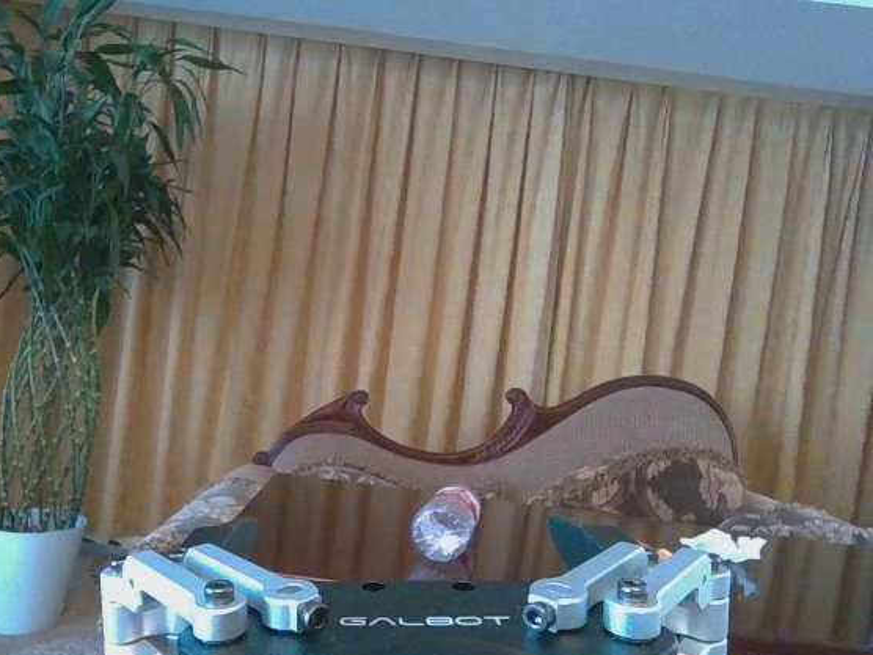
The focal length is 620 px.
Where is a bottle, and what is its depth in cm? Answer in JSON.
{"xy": [445, 522], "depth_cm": 66.3}
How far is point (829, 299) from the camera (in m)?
2.76
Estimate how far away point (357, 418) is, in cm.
219.3
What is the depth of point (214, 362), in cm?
274.0
